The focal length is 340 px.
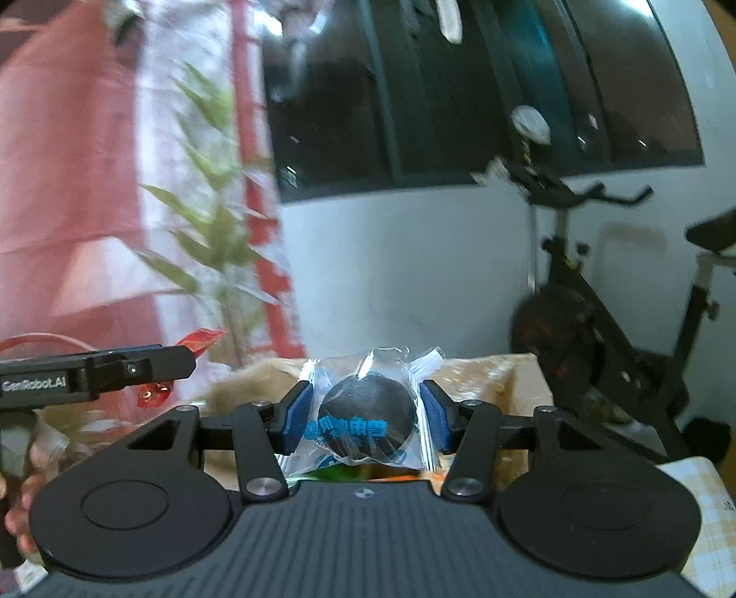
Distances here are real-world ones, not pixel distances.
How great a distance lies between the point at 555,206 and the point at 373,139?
0.830m

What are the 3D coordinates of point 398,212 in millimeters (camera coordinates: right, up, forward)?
(132, 349, 1278)

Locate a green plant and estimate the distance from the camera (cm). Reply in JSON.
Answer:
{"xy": [216, 257], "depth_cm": 70.6}

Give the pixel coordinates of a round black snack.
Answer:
[365,420]

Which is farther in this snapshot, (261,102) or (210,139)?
(261,102)

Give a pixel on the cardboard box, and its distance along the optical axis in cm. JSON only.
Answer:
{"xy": [496, 372], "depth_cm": 27.6}

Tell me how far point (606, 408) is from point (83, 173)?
67.65 inches

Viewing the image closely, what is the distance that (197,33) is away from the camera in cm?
58.7

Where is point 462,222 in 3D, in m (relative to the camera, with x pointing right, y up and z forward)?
(0.415, 0.338, 1.369)

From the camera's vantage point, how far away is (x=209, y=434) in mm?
82

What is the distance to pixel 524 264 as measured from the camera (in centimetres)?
148.1

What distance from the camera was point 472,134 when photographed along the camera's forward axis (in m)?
1.480

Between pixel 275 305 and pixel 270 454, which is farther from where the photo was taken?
pixel 275 305

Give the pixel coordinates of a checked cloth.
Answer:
(704,506)

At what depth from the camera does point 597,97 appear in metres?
1.019

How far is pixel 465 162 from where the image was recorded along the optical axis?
1.478 m

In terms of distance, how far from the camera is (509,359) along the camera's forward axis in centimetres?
27.4

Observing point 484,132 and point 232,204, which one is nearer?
point 232,204

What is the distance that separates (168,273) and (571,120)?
173.0 centimetres

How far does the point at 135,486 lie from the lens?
4.7 cm

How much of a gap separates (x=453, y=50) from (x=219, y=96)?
1376 mm
